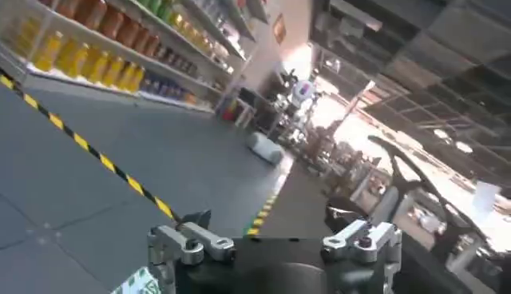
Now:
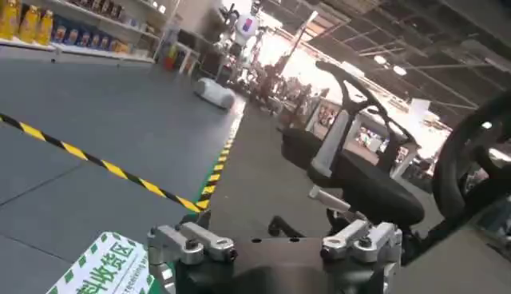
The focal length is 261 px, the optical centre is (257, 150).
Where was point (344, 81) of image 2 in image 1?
[395, 156]
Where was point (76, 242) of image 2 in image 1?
[117, 272]
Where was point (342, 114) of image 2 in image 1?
[392, 189]
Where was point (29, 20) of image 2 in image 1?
[128, 72]
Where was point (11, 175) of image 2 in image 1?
[83, 198]
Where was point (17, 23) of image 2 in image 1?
[118, 74]
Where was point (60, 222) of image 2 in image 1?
[109, 249]
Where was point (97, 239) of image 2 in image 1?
[135, 272]
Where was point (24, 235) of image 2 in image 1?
[79, 255]
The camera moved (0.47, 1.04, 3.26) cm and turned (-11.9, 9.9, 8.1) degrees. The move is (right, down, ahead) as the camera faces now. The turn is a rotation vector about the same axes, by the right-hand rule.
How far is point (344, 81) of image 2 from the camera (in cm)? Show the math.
Match in image 1: (395, 156)
Lens distortion: small
With the camera's turn undone = (395, 156) rotated by (11.9, -9.9, -8.1) degrees = (340, 87)
Shift in y = 87 - 81 = 6 px, too small to triangulate
Depth ≈ 75.1 cm
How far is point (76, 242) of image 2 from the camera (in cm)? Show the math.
Match in image 1: (117, 272)
Lens distortion: small
With the camera's turn undone = (117, 272) rotated by (11.9, -9.9, -8.1) degrees = (84, 242)
Shift in x = 84 - 76 = 8 px, too small to triangulate
Depth ≈ 71.4 cm
